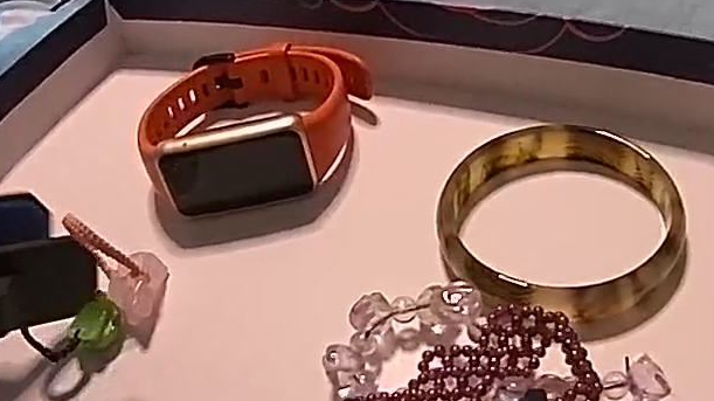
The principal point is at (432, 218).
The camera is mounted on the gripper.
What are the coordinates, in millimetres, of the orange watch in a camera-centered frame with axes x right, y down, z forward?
[-46, -23, 189]
